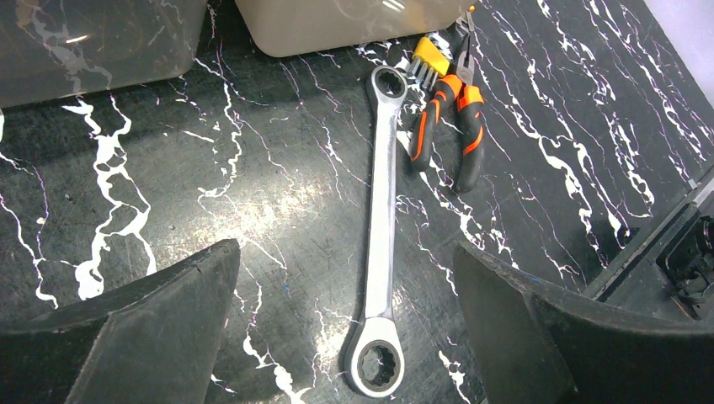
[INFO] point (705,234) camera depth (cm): 39.3
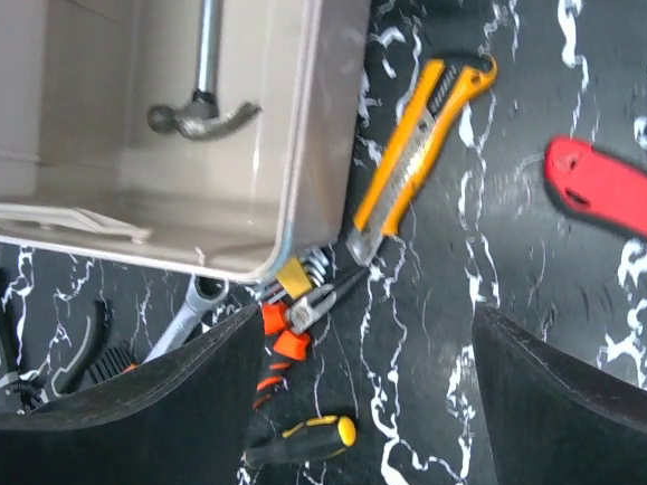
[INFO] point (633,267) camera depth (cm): 25.9
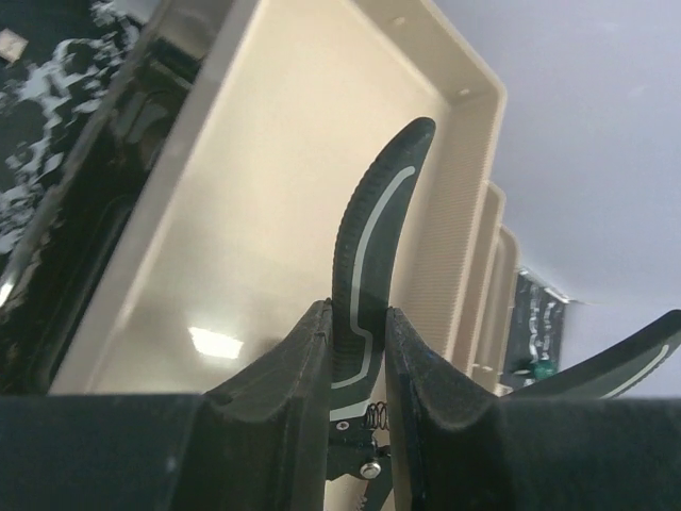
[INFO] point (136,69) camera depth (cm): 38.3
